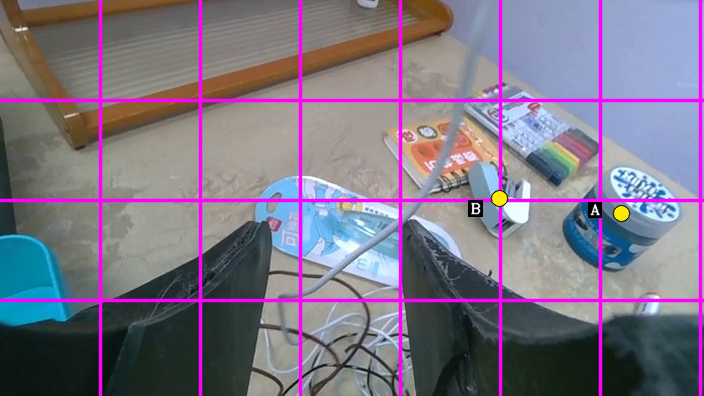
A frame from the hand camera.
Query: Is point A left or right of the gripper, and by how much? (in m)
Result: 0.219 m right
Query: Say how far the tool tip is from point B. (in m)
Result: 0.260 m
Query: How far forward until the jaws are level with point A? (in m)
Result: 0.118 m
